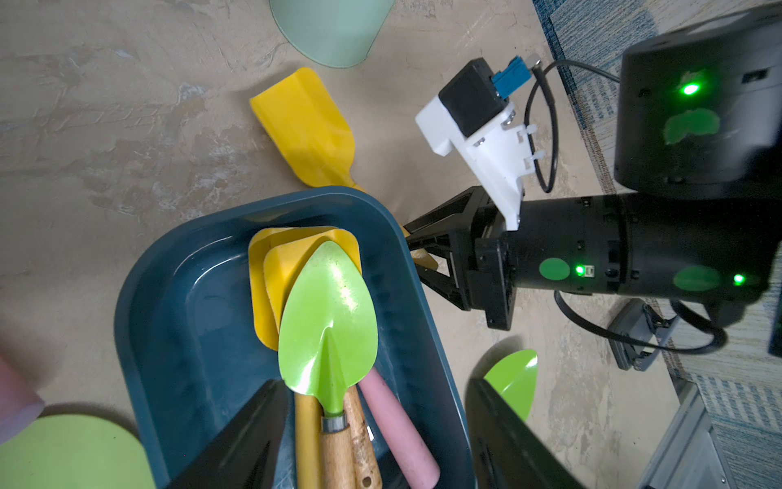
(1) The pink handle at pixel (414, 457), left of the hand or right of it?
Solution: right
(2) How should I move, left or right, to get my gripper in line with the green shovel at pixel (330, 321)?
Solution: left
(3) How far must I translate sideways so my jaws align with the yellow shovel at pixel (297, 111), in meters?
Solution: left by 0.069 meters
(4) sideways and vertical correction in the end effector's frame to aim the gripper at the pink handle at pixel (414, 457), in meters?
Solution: right by 0.026 meters; down by 0.133 meters
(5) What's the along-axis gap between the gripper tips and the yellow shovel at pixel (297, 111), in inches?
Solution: approximately 7.7 inches
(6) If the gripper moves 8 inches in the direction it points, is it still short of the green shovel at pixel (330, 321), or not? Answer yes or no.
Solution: no
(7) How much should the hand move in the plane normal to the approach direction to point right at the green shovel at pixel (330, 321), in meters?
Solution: left by 0.033 meters; down by 0.044 meters
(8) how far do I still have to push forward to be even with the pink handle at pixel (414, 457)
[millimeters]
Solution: approximately 46 millimeters
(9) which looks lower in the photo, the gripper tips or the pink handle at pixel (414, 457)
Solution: the pink handle at pixel (414, 457)
